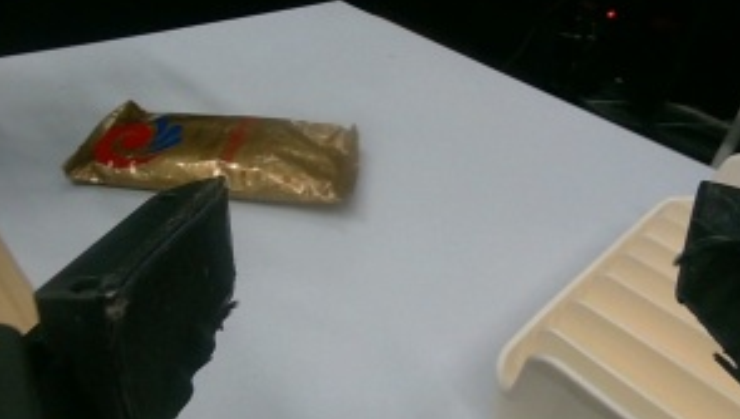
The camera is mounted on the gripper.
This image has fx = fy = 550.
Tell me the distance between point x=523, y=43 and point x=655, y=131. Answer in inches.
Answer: approximately 24.5 inches
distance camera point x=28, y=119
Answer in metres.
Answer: approximately 0.449 metres
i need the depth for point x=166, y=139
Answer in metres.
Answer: approximately 0.396 metres
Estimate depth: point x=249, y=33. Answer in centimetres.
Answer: approximately 63.4 centimetres
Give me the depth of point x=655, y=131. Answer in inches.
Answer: approximately 75.0 inches
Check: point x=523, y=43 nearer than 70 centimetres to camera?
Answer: no
